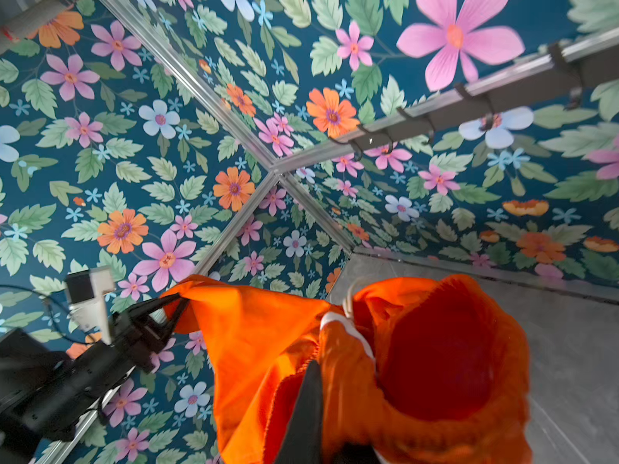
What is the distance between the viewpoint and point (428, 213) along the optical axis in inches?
22.42

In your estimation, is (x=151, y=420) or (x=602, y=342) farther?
(x=151, y=420)

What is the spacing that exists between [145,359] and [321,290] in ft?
2.189

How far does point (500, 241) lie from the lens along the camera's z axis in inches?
19.55

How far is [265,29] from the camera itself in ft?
1.382

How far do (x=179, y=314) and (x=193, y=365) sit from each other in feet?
1.426

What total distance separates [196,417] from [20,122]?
781 millimetres

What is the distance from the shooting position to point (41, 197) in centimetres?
58.2

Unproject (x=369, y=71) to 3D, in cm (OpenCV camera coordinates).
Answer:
(8.9, -22.3, 37.3)

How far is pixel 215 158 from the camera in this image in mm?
750

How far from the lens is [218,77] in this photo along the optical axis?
0.620 m

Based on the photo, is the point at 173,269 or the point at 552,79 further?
the point at 173,269

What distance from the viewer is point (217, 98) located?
2.311 feet

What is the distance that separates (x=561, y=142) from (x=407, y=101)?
0.199m

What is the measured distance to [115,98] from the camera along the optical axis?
0.628m

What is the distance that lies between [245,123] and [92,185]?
0.385 metres

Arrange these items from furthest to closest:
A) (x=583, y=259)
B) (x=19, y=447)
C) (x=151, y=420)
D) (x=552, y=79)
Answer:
(x=151, y=420), (x=583, y=259), (x=19, y=447), (x=552, y=79)

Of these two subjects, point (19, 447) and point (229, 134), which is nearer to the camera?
point (19, 447)

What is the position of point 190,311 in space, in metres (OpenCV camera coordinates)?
(-0.190, 0.120, 0.433)

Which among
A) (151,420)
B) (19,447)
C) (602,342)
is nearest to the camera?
(19,447)

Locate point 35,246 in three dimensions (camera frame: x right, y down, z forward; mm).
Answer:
(-577, 28, 584)

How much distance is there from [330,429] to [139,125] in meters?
0.783

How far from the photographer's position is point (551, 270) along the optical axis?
470mm
